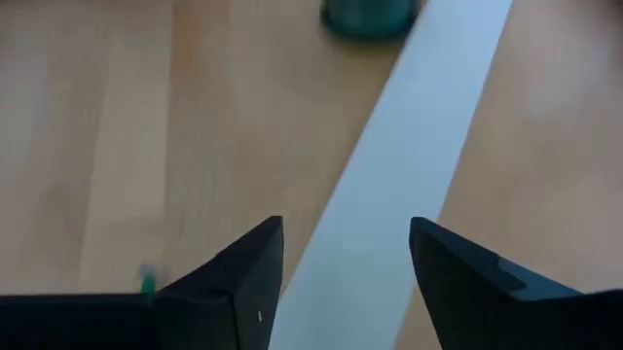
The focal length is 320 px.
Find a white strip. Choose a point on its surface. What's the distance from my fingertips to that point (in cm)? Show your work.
Where the fingertips would meet: at (345, 230), depth ≈ 10.9 cm
White strip: at (347, 297), depth ≈ 15.3 cm
Forward = object depth − fingertip depth = 15.3 − 10.9 = 4.4 cm
Right of the fingertips ≈ 0.5 cm
Down from the fingertips ≈ 4.0 cm
Total distance = √(forward² + right² + down²) = √(4.4² + 0.5² + 4.0²) = 6.0 cm
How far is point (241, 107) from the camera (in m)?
0.203
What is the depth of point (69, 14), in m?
0.253
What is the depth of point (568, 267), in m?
0.153
